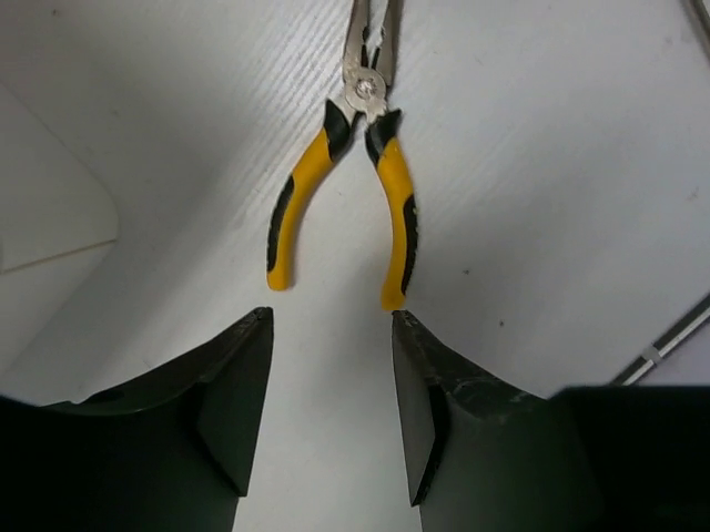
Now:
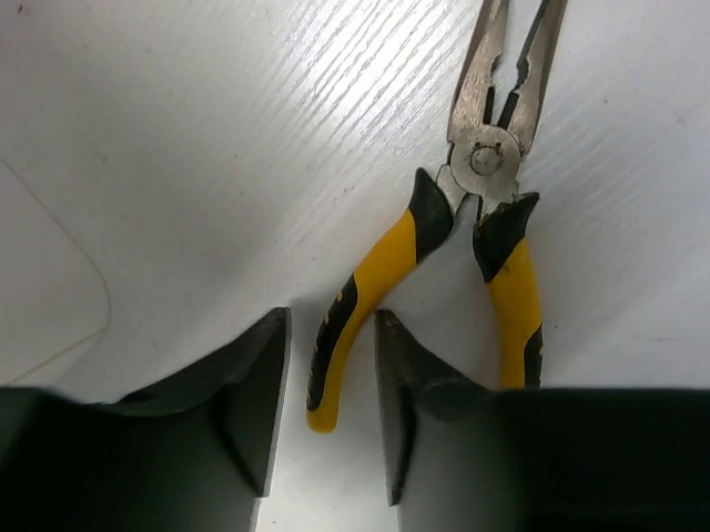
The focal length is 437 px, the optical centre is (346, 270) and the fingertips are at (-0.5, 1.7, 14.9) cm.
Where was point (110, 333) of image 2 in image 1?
[120, 245]
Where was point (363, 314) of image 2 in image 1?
[299, 197]
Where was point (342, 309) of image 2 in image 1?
[285, 196]
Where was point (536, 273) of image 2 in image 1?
[406, 159]
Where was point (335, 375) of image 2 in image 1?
[284, 243]
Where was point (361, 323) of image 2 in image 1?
[298, 204]
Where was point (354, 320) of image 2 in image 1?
[293, 202]
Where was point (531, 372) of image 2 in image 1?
[410, 222]
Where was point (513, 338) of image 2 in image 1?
[394, 200]
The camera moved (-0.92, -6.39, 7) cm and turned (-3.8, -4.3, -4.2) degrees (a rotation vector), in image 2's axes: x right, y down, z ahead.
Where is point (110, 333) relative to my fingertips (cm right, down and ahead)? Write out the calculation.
Match in image 1: (120, 245)
Lens distortion: small
Corrected for the turn = (120, 245) rotated by (3.8, 4.3, 4.2) degrees = (162, 202)
Shift in y = 202 - 333 = -131 px
Pixels from centre = 202 - 270 = -68 px
Depth = (focal length * move down - pixels from centre * move ahead) / shift = (437 * (-6.39) - (-68) * 7) / (-131) = (-2792.43 - (-476)) / (-131) = -2316.43 / (-131) = 17.7 cm
Right of the camera = (x - centre x) * depth / focal length = (110 - 346) * 17.7 / 437 = -9.6 cm
Down from the camera = (y - centre y) * depth / focal length = (333 - 270) * 17.7 / 437 = 2.6 cm
From the fingertips = (right, down, depth) - fingertips = (-9.6, 2.6, 17.7) - (-0.5, 1.7, 14.9) = (-9.1, 0.9, 2.8) cm
Between the fingers? no
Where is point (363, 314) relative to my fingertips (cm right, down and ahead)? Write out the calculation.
Match in image 1: (299, 197)
Lens distortion: small
Corrected for the turn = (299, 197) rotated by (3.8, 4.3, 4.2) degrees = (338, 165)
Shift in y = 165 - 314 = -149 px
Pixels from centre = 165 - 270 = -105 px
Depth = (focal length * move down - pixels from centre * move ahead) / shift = (437 * (-6.39) - (-105) * 7) / (-149) = (-2792.43 - (-735)) / (-149) = -2057.43 / (-149) = 13.8 cm
Right of the camera = (x - centre x) * depth / focal length = (363 - 346) * 13.8 / 437 = 0.5 cm
Down from the camera = (y - centre y) * depth / focal length = (314 - 270) * 13.8 / 437 = 1.4 cm
From the fingertips = (right, down, depth) - fingertips = (0.5, 1.4, 13.8) - (-0.5, 1.7, 14.9) = (1.0, -0.3, -1.1) cm
Between the fingers? maybe
